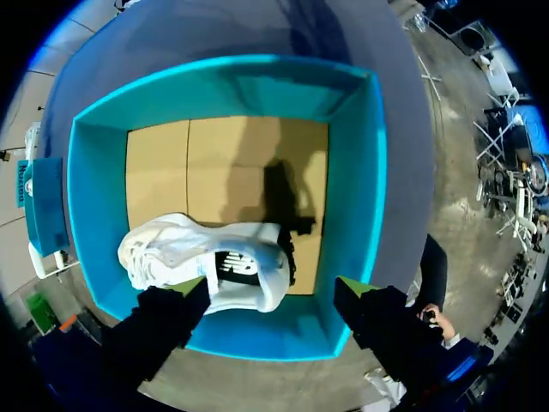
The point at (354, 266) — depth? In inches, please. 5.9
Between the point at (412, 192) and the point at (296, 239), what's the distance? In inches, please. 9.1
Give me the range from the camera to the point at (296, 239). In inches, please. 10.6
For this image, determine the depth of the point at (227, 246). In inches, please. 7.2
I want to know how far the point at (213, 314) is from the point at (227, 246). In inches, please. 4.8
What is the depth value of the point at (234, 321)? In inches, please. 8.3
So how far away from us is the point at (216, 335) in this picture? In inches, please. 7.1
